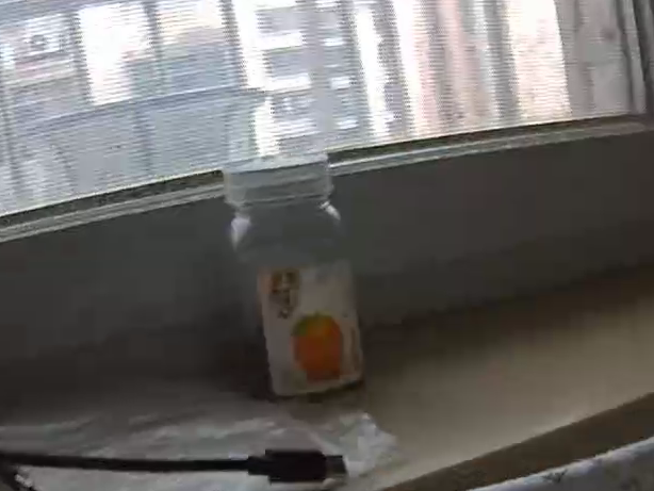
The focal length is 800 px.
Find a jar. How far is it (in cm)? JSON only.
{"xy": [289, 233], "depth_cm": 28.1}
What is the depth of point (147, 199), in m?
0.326
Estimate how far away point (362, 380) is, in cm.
30.0
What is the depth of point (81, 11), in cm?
31.7
